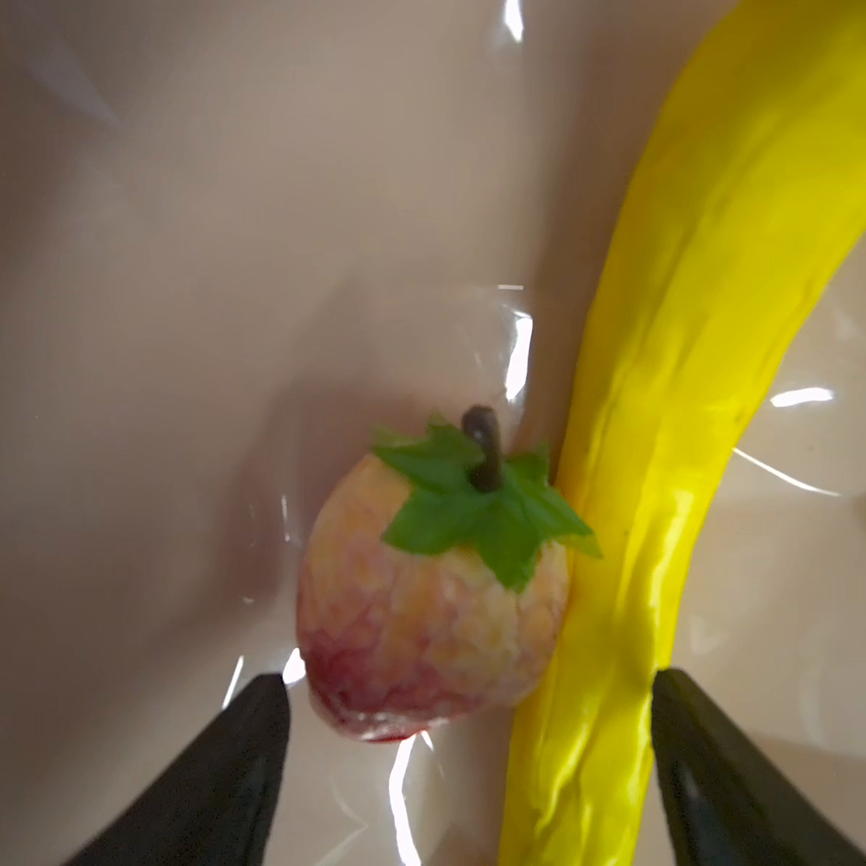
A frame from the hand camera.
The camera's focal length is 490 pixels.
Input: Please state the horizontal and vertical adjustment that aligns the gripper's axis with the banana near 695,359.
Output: Shift 3.9 centimeters to the right and 6.2 centimeters up.
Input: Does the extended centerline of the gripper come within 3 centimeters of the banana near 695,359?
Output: No
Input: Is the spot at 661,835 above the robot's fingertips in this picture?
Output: No.
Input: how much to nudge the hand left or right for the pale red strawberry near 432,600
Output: It's 0.4 centimeters to the left.
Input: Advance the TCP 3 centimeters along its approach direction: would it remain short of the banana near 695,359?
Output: No
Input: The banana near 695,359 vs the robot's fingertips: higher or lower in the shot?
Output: The banana near 695,359 is higher in the shot.
